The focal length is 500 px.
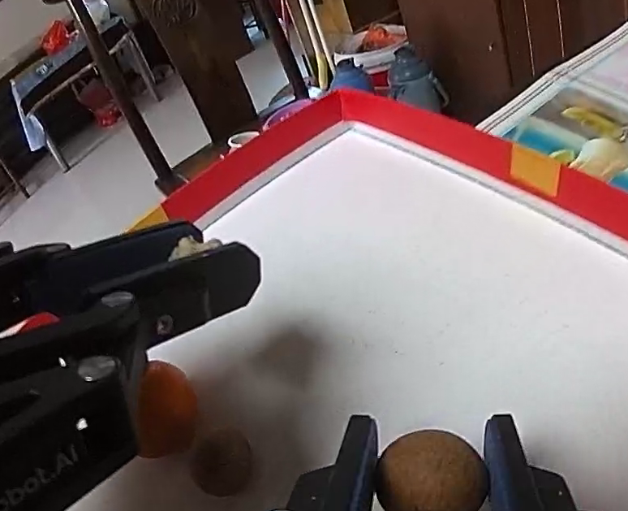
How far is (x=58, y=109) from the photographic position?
3225 millimetres

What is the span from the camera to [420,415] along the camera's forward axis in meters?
0.151

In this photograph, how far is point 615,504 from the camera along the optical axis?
0.109m

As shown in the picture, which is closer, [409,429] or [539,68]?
[409,429]

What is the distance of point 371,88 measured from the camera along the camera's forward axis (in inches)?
62.82

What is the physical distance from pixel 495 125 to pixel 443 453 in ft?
0.684

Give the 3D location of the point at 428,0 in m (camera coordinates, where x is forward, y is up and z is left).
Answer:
(1.397, 0.808, -0.316)

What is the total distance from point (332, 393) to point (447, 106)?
5.369ft

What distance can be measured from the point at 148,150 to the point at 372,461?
39.10 inches

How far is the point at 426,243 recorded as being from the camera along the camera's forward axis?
0.670 feet

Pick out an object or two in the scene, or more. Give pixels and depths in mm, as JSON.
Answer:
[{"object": "small brown fruit", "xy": [221, 462], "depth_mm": 146}, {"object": "round brown fruit", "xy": [430, 476], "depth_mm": 96}, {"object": "red-walled tray", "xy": [583, 194], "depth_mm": 172}]

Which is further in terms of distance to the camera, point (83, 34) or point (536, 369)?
point (83, 34)

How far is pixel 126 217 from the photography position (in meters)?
2.174

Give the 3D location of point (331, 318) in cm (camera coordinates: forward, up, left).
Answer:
(19.2, -2.4, -0.7)

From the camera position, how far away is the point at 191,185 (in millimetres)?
253

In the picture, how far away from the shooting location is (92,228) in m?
2.251

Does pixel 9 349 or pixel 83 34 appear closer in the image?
pixel 9 349

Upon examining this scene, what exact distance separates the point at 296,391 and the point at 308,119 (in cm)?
16.0
